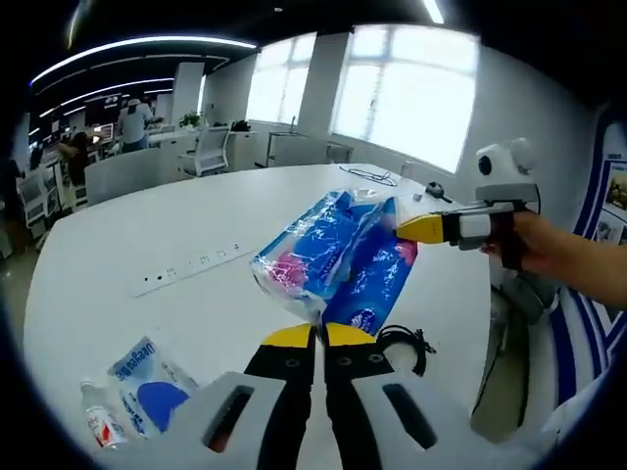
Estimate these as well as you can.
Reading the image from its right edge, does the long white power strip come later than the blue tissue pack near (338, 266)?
yes
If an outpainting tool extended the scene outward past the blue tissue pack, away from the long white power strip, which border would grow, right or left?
right
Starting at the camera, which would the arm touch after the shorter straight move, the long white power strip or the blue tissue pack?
the blue tissue pack
